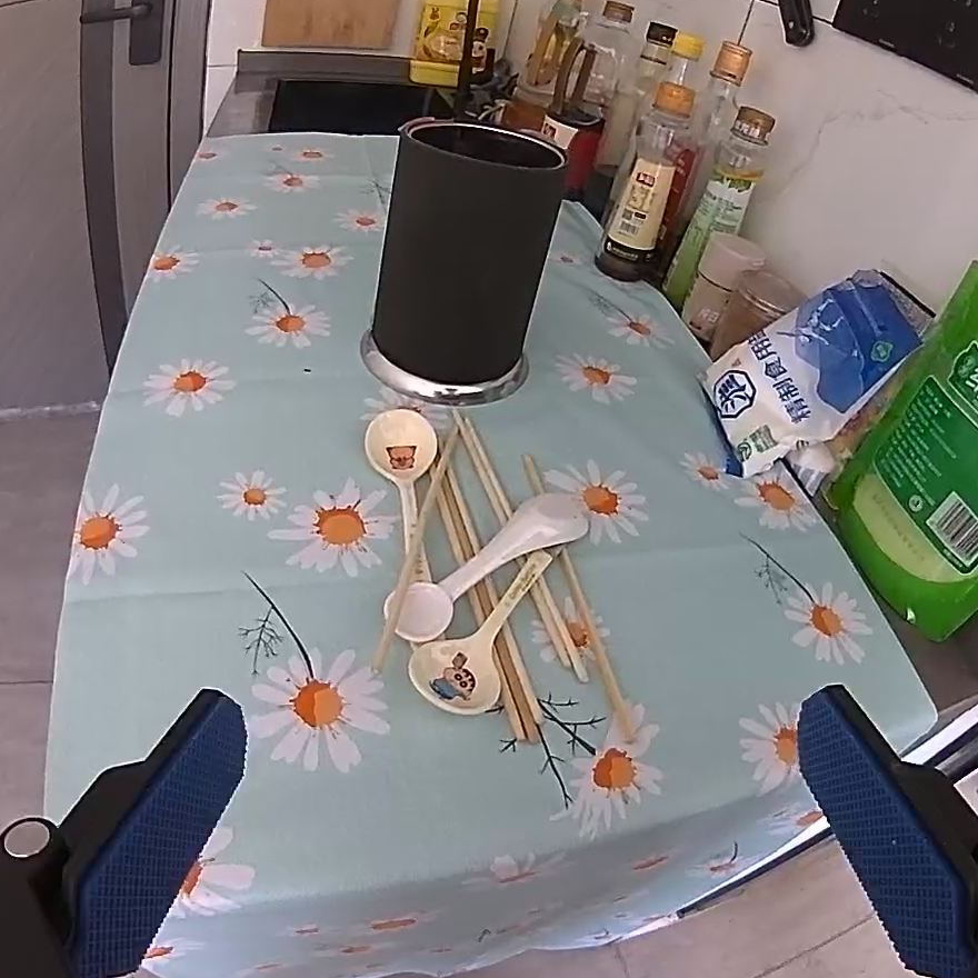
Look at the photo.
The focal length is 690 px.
Input: What width must the gripper clear to close on the black cylindrical utensil holder (inches)?
Output: 3.9
Input: what is distance of the black cylindrical utensil holder to the camera
(Unit: inches)
Output: 14.0
Input: What distance is the white spoon at pixel 546,520 from the camera at (inches)?
Output: 14.1
